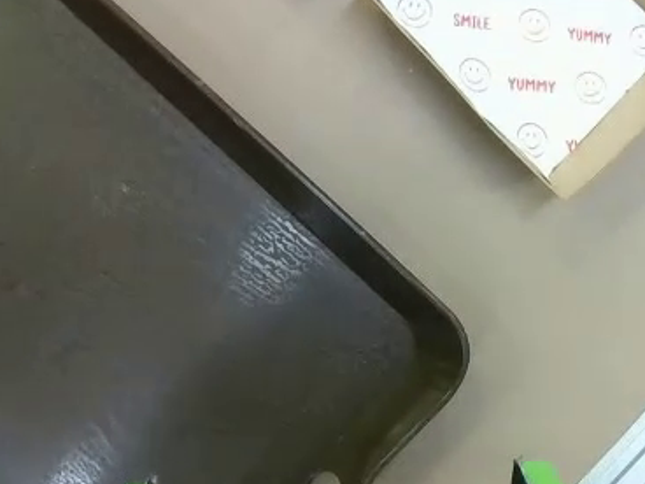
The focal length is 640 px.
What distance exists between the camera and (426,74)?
311 mm

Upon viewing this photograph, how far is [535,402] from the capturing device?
32.0 centimetres

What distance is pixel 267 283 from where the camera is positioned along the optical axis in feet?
1.026

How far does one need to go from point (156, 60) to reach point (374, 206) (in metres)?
0.128

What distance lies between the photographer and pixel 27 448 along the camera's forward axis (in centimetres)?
32.0

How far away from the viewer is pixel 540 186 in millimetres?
314

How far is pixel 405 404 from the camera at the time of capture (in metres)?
0.306

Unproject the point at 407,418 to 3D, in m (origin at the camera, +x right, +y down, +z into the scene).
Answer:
(0.041, 0.086, 0.299)

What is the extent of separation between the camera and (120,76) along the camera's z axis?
307 mm

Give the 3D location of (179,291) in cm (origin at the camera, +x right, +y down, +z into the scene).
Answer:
(-7.2, 2.4, 31.3)

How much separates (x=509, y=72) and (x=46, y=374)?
0.955 ft

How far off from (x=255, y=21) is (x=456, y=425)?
0.767 feet

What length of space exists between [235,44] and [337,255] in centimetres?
11.8

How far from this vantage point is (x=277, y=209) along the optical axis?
0.311m

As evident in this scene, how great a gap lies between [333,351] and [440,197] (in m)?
0.094

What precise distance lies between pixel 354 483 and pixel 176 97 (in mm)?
210

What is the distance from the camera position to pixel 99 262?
12.30 inches

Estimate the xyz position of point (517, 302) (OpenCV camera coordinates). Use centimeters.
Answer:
(10.1, 3.1, 31.7)
